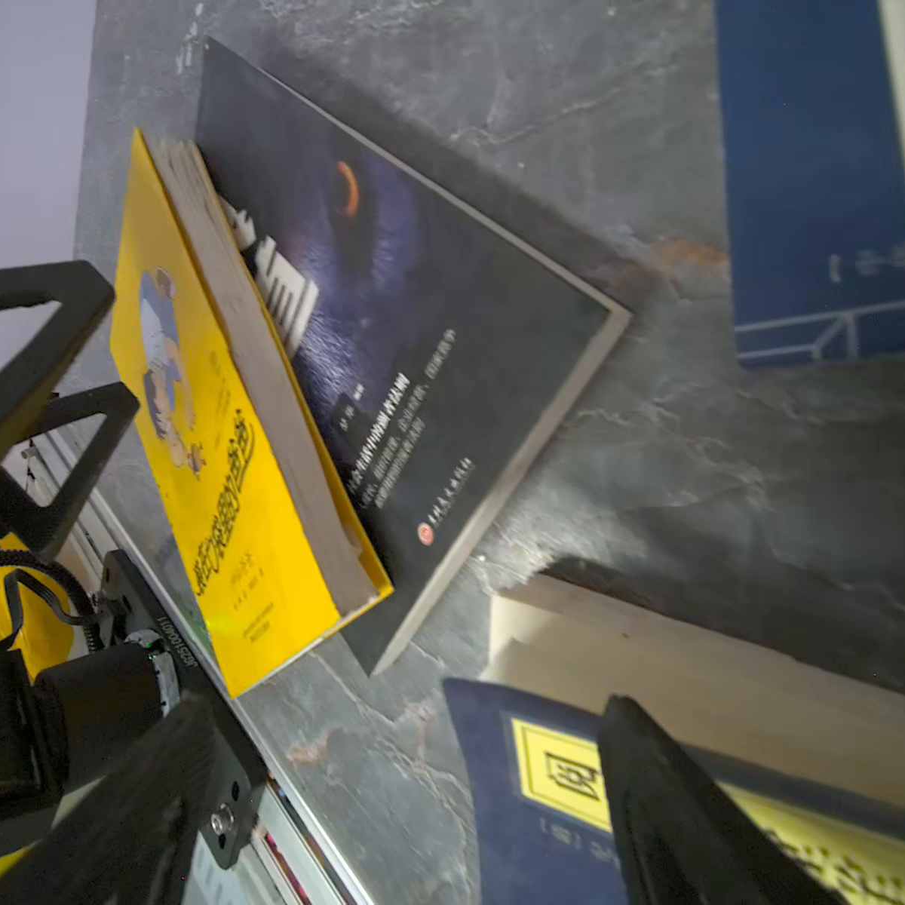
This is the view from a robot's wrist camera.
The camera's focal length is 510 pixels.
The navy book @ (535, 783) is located 51 millimeters from the end effector's fingertips.
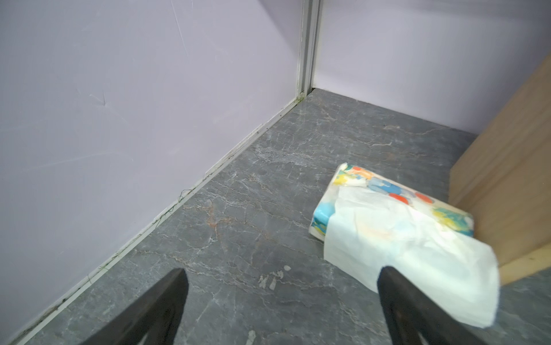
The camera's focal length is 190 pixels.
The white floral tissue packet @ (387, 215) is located 137 millimeters from the end effector's fingertips.
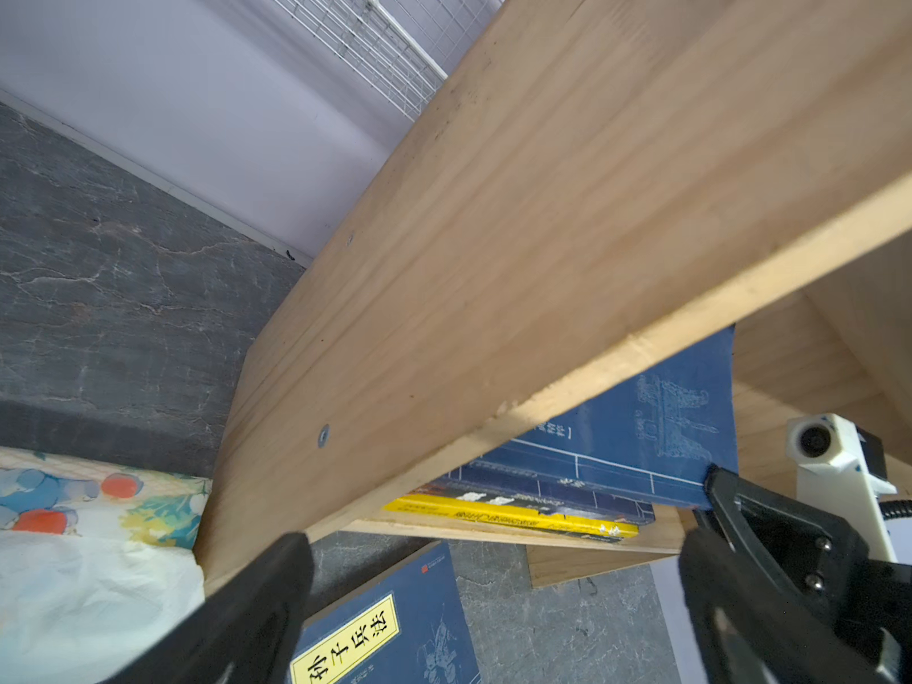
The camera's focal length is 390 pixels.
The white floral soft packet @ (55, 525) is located 253 millimeters from the end effector's fingertips.
